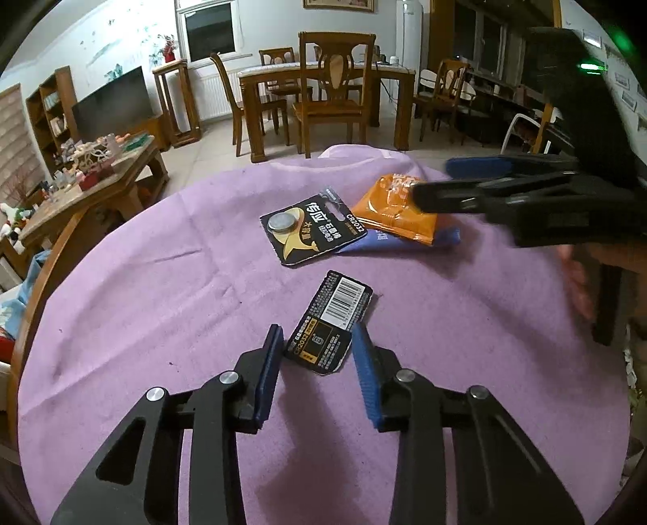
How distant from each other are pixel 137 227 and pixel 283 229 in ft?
0.48

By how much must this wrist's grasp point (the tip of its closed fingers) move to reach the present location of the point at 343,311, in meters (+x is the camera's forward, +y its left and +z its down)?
(0.008, -0.015, -0.012)

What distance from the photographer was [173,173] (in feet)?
6.37

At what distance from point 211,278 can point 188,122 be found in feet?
11.03

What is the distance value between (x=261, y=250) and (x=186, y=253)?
6.0 centimetres

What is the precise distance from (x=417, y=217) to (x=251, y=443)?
6.47 inches

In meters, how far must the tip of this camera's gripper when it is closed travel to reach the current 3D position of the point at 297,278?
0.04

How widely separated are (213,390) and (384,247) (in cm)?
13.4

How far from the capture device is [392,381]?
76 millimetres

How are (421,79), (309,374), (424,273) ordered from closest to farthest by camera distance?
(309,374)
(424,273)
(421,79)

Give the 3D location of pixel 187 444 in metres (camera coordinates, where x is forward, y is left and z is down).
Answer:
(0.090, 0.065, 0.087)

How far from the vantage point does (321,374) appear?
118 millimetres

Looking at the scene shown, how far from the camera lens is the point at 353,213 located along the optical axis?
181 millimetres

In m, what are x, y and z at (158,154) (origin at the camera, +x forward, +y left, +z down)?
(1.664, 1.377, -1.007)

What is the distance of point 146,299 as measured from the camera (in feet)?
0.49

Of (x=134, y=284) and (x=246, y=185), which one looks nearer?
(x=134, y=284)

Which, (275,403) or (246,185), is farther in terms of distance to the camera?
(246,185)

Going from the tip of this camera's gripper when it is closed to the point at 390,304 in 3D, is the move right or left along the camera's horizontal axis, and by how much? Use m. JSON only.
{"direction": "right", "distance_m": 0.043}

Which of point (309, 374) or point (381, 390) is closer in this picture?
point (381, 390)

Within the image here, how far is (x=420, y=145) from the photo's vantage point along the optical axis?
81.47 inches

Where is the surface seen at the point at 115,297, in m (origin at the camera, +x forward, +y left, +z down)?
(0.148, 0.159, 0.021)

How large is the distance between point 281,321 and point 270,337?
2.9 cm

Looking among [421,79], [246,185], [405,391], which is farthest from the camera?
[421,79]

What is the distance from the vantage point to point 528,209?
0.233 feet

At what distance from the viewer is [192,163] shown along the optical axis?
202.2 centimetres

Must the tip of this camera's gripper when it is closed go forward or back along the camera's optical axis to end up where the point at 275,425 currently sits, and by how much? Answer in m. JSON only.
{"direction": "back", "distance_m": 0.029}

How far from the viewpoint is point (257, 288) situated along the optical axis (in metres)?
0.15
